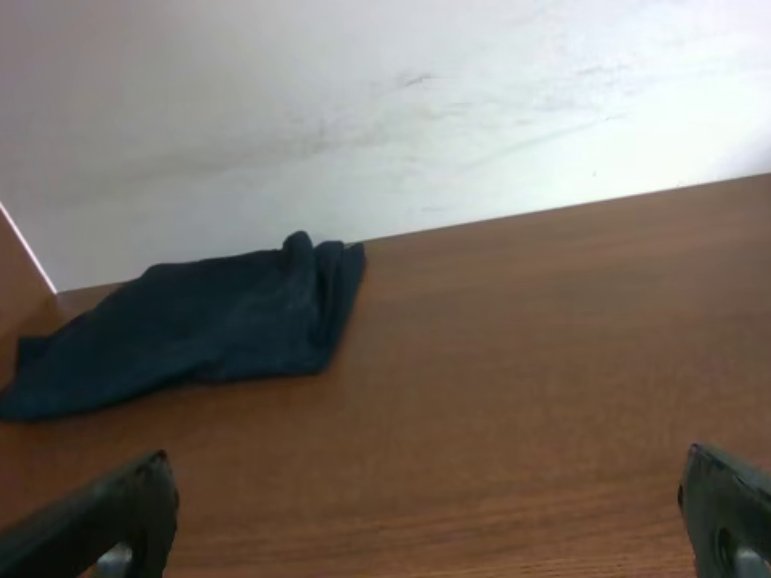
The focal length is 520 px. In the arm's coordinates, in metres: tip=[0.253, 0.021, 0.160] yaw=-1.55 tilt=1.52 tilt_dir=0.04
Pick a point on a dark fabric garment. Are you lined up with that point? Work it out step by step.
Dark fabric garment: at (232, 318)
Going straight down, the gripper lands: below the picture
Error right in the picture ≈ -0.212 m
Error up in the picture ≈ 0.329 m
Picture right, in the arm's axes = (cos(yaw), sin(yaw)) = (cos(-1.55), sin(-1.55)) = (0.021, -1.000)
Picture up, in the arm's axes = (-sin(yaw), cos(yaw)) = (1.000, 0.021)
Move = error right * picture right + error up * picture up = -0.212 * (0.021, -1.000) + 0.329 * (1.000, 0.021) = (0.325, 0.219) m
New position = tip + move = (0.253, 0.021) + (0.325, 0.219) = (0.578, 0.240) m
Distance to move = sqrt(0.325^2 + 0.219^2) = 0.392 m
Lined up (within 0.02 m)? 0.392 >= 0.02, so no
